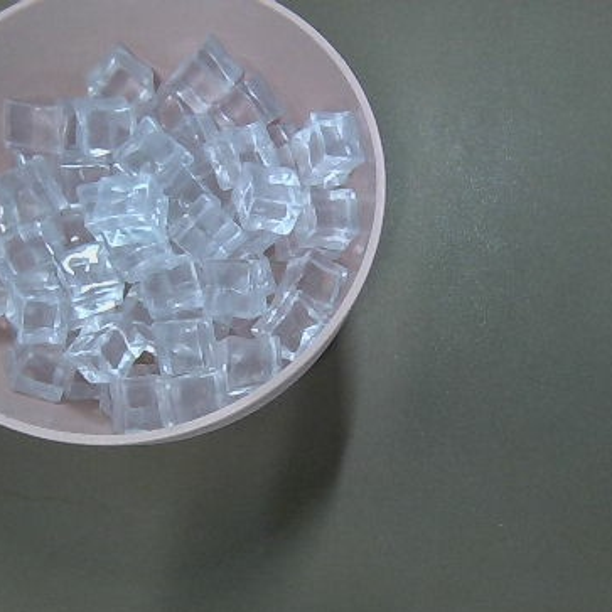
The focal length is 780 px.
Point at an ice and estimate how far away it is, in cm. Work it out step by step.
Pixel: (208, 75)
Endpoints: (181, 100), (229, 55)
Apparent span = √((229 − 181)² + (100 − 55)²) = 66 px
Physical span ≈ 3.0 cm
Distance from the camera = focal length × physical span / apparent span = 780 × 3.0 / 66 = 35.5 cm
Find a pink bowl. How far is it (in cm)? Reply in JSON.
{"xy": [34, 49], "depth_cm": 33.7}
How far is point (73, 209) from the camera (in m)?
0.342
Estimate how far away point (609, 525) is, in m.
0.356
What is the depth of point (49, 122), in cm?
34.9
